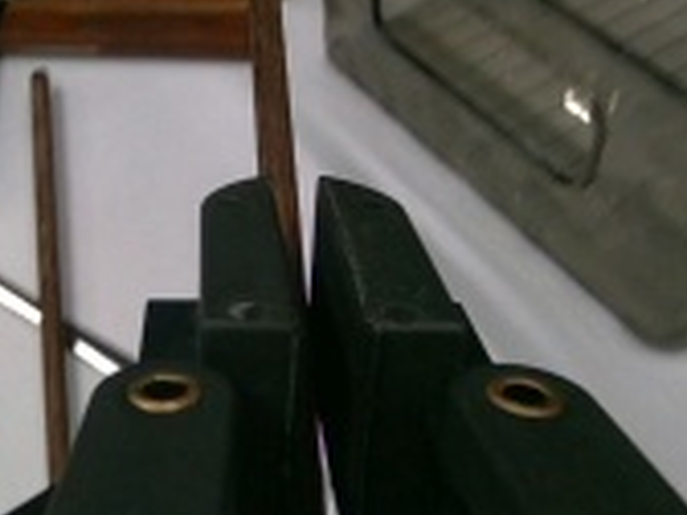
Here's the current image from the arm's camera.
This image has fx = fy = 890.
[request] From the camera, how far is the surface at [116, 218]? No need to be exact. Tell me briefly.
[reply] Approximately 10 inches.
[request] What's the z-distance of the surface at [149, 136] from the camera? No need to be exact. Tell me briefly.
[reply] It's 11 inches away.
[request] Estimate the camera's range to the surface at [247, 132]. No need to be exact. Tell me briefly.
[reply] Estimated at 11 inches.
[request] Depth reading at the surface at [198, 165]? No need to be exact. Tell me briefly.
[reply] Somewhere near 11 inches.
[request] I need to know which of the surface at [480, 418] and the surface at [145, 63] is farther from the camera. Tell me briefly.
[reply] the surface at [145, 63]
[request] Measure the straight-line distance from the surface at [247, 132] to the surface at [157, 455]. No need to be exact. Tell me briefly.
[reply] The distance is about 9 inches.
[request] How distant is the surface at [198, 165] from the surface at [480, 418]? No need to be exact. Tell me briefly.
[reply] Estimated: 9 inches.
